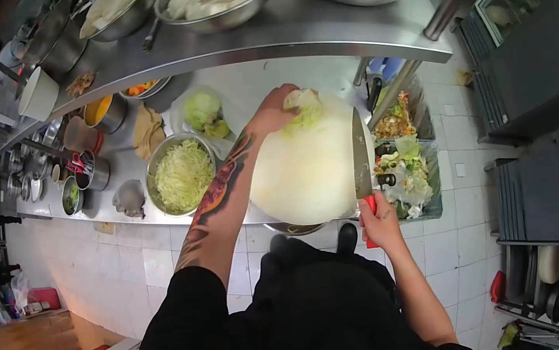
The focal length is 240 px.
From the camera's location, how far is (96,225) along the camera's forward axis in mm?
1381

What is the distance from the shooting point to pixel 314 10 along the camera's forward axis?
343 mm

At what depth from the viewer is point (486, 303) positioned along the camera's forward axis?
1108mm

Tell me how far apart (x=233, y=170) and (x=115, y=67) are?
1.128 ft

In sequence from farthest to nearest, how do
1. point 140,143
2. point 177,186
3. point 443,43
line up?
point 140,143
point 177,186
point 443,43

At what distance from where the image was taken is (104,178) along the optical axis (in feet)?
2.51

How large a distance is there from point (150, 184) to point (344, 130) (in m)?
0.61

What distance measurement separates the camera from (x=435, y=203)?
87.2 cm

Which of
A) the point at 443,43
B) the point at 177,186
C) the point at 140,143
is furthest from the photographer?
the point at 140,143

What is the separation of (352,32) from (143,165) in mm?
793

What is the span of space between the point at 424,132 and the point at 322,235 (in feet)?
2.81

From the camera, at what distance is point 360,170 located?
540mm

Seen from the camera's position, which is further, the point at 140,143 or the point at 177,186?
the point at 140,143

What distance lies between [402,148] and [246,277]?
1169 mm

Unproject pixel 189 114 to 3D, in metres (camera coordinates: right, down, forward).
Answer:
(-0.281, -0.184, 0.691)

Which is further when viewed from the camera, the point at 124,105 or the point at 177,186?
the point at 124,105

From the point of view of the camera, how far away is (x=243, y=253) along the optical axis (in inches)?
55.85

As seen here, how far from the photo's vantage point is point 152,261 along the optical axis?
4.831ft

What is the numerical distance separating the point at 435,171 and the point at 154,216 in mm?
1111

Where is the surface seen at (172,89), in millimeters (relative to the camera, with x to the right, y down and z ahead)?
(-432, -327, 837)

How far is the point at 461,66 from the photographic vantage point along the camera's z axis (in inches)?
56.44

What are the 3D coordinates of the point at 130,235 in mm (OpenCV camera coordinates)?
(-1081, 416, 1442)
